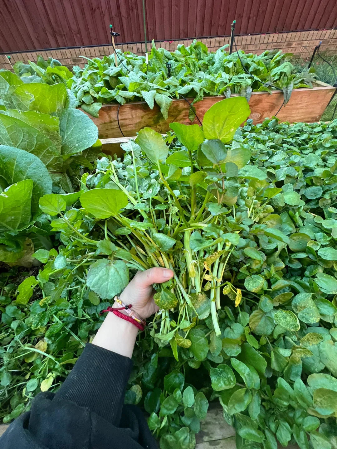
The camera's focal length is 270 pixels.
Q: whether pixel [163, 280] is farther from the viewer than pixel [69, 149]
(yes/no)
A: No.
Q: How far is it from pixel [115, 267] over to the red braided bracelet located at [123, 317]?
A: About 10.2 centimeters.
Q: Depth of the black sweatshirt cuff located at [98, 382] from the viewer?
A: About 32.0 centimeters.
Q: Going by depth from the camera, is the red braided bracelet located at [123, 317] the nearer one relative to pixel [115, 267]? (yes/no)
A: No.
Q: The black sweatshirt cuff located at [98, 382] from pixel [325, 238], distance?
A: About 33.1 centimeters.
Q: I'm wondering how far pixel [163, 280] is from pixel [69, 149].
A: About 33.7 centimeters.
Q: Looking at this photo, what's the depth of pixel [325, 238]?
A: About 34.2 centimeters.
